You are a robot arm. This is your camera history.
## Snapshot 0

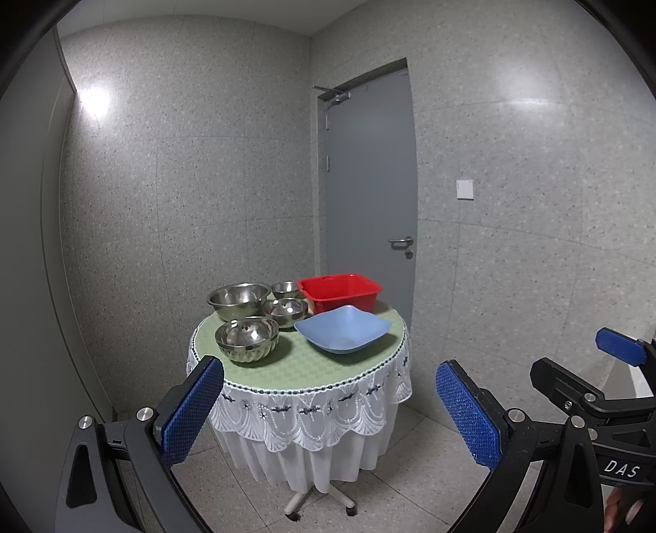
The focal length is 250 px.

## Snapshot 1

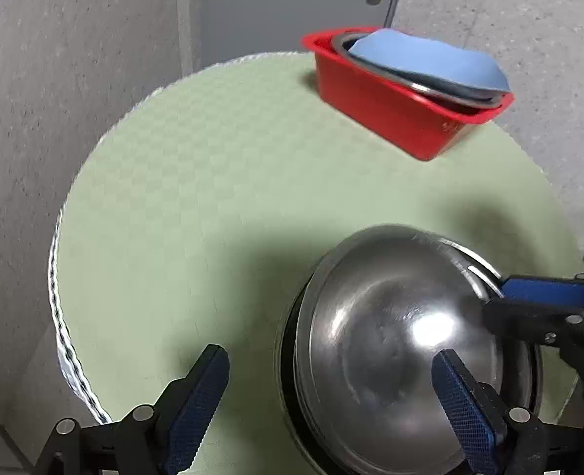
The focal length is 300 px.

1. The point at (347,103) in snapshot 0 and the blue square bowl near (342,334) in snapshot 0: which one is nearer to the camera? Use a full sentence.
Weighing the point at (347,103) in snapshot 0 against the blue square bowl near (342,334) in snapshot 0 for camera distance, the nearer is the blue square bowl near (342,334) in snapshot 0.
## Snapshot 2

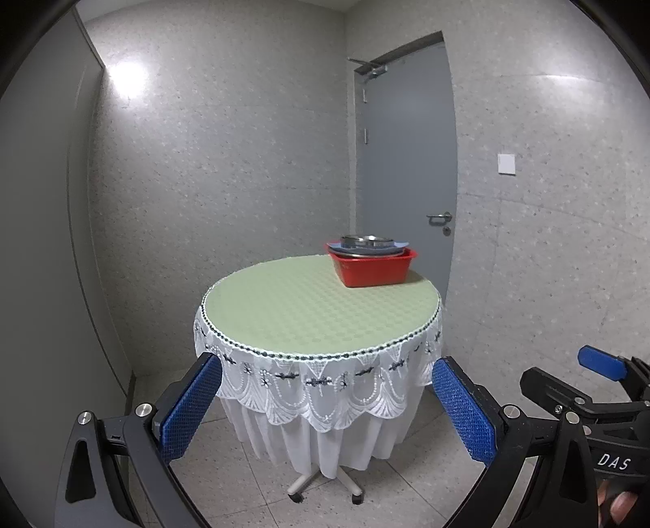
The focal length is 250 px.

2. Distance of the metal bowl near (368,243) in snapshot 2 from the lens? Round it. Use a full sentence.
Seen from the camera, the metal bowl near (368,243) in snapshot 2 lies at a depth of 64 cm.
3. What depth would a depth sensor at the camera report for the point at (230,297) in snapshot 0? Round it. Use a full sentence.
The camera depth at the point at (230,297) in snapshot 0 is 79 cm.
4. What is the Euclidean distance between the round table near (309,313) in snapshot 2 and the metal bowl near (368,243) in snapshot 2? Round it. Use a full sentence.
The straight-line distance between the round table near (309,313) in snapshot 2 and the metal bowl near (368,243) in snapshot 2 is 25 cm.
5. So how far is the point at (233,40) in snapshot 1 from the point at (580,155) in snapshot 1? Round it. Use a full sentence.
The 3D distance between the point at (233,40) in snapshot 1 and the point at (580,155) in snapshot 1 comes to 137 cm.
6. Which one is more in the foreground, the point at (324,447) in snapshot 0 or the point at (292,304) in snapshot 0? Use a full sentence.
Looking at the point at (324,447) in snapshot 0 and the point at (292,304) in snapshot 0, the camera sits closer to the point at (324,447) in snapshot 0.
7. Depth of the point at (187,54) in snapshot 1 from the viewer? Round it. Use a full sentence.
The distance between the lens and the point at (187,54) in snapshot 1 is 100 cm.
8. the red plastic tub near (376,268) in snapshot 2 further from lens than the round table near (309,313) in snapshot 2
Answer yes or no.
yes
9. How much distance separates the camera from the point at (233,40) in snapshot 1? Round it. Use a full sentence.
The z-distance from the camera to the point at (233,40) in snapshot 1 is 106 cm.
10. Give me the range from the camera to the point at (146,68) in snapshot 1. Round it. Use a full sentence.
From the lens, the point at (146,68) in snapshot 1 is about 86 cm away.
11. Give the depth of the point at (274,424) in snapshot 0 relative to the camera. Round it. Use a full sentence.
The point at (274,424) in snapshot 0 is at a depth of 43 cm.
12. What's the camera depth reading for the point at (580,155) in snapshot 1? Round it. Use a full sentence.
The distance from the camera to the point at (580,155) in snapshot 1 is 64 cm.
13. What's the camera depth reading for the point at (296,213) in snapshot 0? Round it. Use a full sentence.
The range from the camera to the point at (296,213) in snapshot 0 is 186 cm.
